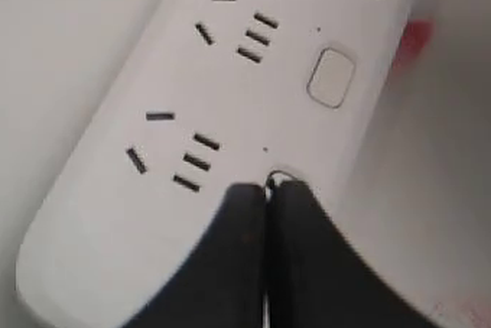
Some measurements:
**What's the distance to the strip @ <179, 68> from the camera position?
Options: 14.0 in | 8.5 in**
8.5 in

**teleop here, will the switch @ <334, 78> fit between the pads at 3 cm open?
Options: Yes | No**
Yes

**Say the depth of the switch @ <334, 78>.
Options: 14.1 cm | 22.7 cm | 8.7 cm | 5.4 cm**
22.7 cm

